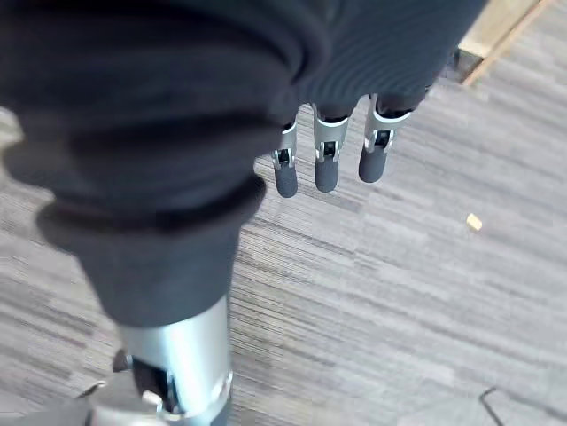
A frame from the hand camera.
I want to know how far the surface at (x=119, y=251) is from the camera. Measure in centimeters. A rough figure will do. 6
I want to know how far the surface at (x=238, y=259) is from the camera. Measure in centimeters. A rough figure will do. 60
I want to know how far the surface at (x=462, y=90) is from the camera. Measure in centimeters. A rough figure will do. 80
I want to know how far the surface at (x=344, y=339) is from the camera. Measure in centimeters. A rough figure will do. 62
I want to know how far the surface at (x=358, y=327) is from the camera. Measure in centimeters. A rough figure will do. 63
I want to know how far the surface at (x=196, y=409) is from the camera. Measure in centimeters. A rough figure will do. 10
